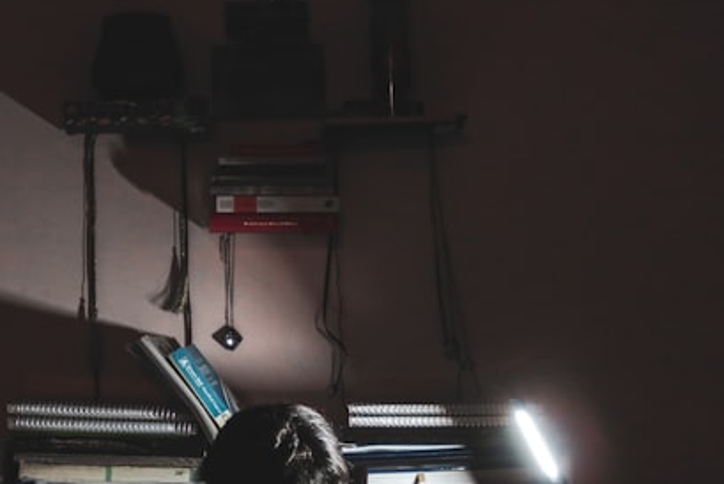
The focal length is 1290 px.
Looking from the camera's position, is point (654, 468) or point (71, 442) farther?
point (654, 468)

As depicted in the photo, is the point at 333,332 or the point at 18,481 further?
the point at 333,332

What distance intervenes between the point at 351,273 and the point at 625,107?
2.08 ft

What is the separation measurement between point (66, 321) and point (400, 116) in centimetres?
76

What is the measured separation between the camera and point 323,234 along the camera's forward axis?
8.54 feet

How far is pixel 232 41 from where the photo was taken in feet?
8.50

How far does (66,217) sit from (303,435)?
0.92 meters

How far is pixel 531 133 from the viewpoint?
2643 mm

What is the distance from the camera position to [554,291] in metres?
2.63

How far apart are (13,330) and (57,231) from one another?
8.5 inches

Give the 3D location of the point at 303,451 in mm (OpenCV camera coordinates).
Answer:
(-83, 296, 1820)

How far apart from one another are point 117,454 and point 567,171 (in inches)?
41.9

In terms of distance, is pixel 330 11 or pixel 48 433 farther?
pixel 330 11

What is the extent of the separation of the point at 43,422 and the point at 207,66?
2.64 feet

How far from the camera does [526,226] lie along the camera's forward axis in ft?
8.63

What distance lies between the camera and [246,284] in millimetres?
2576

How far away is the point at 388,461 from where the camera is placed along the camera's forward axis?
7.40 feet

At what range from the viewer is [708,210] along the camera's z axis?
8.78 ft

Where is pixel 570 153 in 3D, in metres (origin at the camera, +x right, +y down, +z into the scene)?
(0.41, -0.17, 2.64)

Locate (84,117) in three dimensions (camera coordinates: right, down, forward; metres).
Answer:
(-0.53, -0.24, 2.48)

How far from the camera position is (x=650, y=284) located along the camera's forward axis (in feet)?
8.69
